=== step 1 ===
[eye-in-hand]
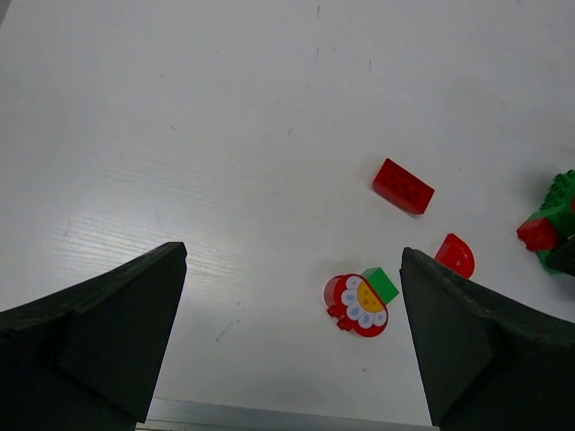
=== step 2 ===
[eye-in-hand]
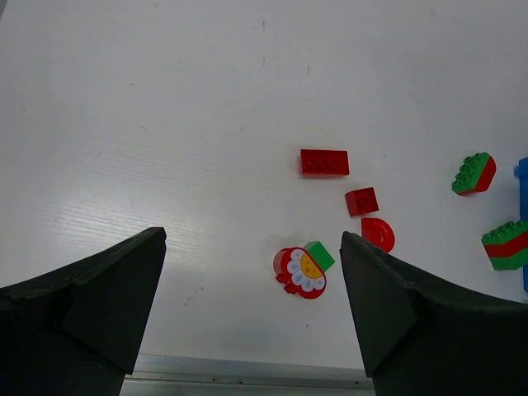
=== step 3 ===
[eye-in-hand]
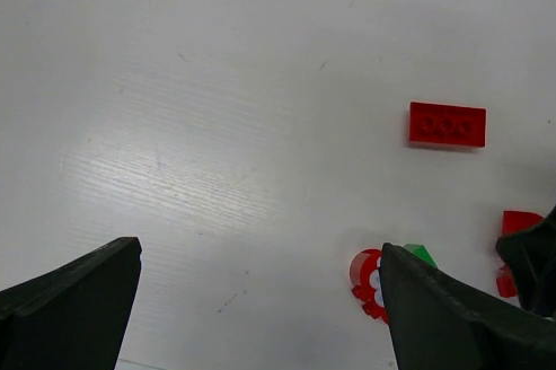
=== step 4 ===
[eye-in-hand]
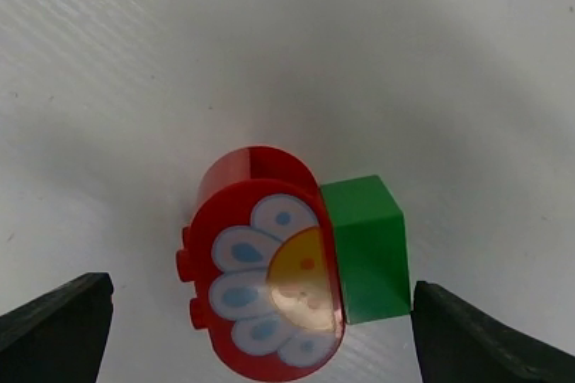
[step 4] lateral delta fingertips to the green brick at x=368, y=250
1.1 inches right.
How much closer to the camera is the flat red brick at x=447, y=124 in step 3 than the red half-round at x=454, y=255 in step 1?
2.5 inches.
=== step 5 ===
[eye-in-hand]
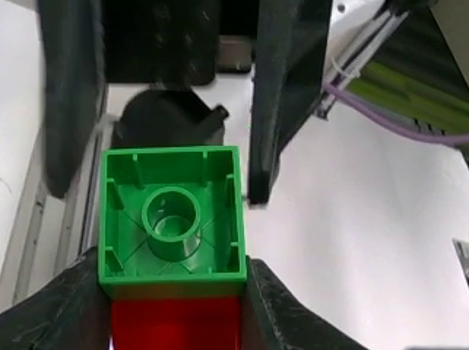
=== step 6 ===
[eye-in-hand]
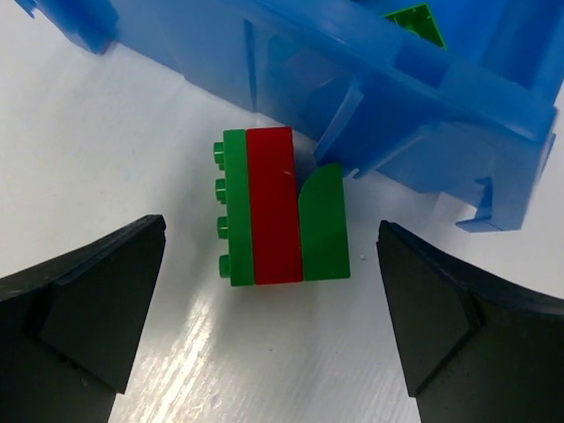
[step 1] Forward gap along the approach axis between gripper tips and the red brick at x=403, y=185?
8.1 inches.
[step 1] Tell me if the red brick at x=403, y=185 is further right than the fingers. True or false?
True.
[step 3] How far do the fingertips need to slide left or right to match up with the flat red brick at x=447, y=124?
5.7 inches right.
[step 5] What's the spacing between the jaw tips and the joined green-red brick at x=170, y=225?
0.6 inches.
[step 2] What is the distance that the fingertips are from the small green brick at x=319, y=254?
9.3 inches.
